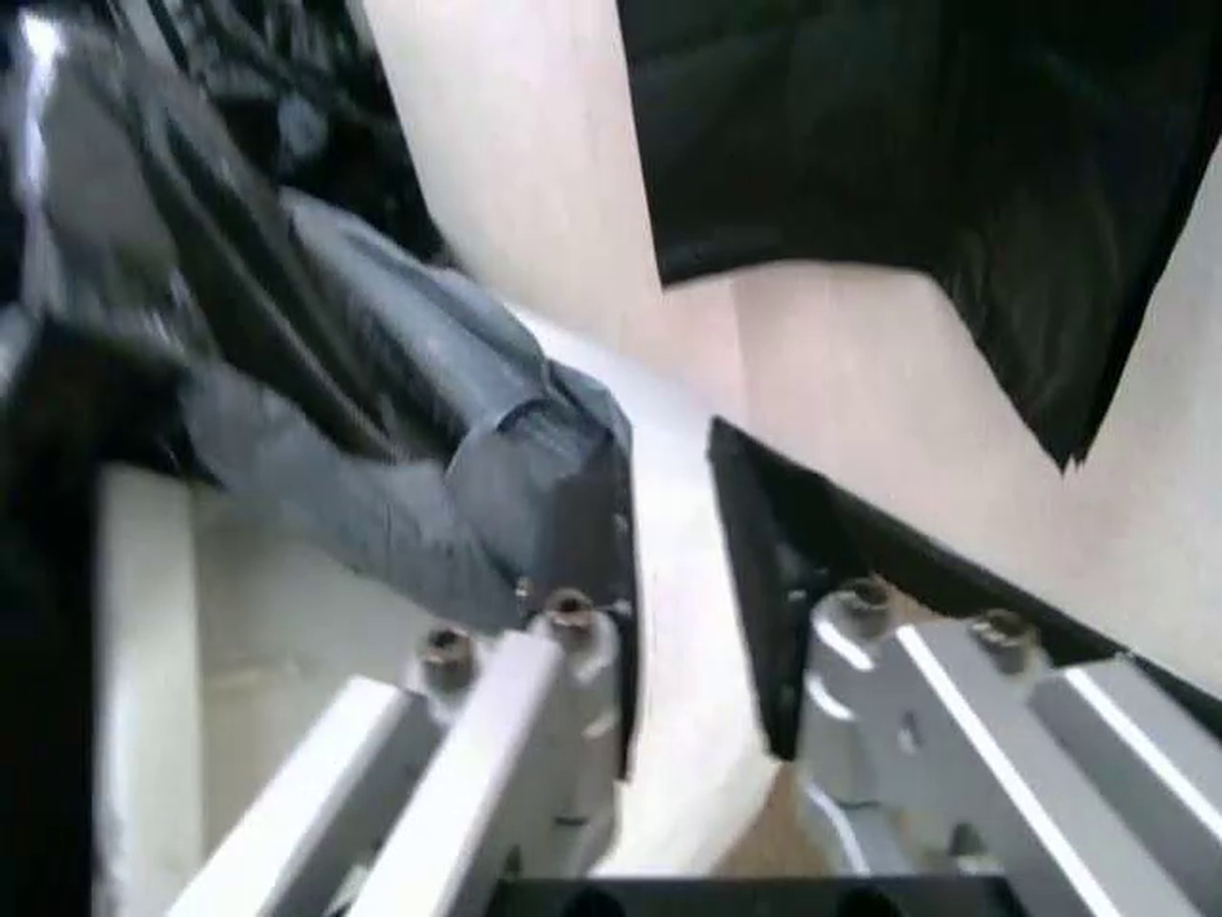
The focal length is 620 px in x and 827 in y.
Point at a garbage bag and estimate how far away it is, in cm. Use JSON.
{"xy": [1012, 151], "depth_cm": 27.1}
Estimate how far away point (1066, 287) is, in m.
0.254
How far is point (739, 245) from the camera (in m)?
0.405
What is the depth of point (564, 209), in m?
0.596
